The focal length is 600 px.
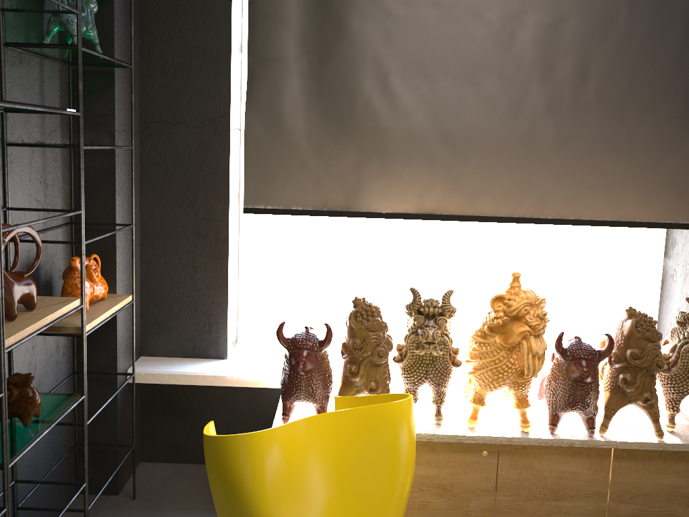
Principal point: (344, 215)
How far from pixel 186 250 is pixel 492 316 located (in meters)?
1.51

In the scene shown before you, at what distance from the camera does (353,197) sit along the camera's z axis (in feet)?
9.49

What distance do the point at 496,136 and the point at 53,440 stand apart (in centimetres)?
238

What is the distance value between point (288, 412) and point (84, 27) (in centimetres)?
169

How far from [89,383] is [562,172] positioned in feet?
7.93

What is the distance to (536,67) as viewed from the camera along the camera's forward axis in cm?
282

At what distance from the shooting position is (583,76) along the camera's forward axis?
2.82 meters

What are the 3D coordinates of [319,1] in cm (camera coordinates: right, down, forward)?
(-11, -100, 278)

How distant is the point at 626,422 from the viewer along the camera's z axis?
2507 mm

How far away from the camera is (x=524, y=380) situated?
2283 millimetres

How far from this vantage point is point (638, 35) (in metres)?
2.80

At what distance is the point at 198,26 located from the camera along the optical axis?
2.80 meters

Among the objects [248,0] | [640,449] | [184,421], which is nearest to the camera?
[640,449]

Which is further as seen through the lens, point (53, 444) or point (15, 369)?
point (53, 444)

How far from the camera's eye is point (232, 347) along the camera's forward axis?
10.2 feet

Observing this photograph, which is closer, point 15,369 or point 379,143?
point 15,369

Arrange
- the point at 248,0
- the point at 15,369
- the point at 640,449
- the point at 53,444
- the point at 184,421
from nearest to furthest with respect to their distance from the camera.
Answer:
the point at 15,369 → the point at 640,449 → the point at 53,444 → the point at 248,0 → the point at 184,421

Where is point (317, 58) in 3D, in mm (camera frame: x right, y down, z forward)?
(-129, -743, 2817)

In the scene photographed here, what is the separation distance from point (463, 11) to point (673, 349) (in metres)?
1.72

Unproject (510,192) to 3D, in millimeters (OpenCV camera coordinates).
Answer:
(803, -112, 2882)

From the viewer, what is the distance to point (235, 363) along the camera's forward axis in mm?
2934

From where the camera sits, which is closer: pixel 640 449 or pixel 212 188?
pixel 640 449

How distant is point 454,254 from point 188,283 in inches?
54.8
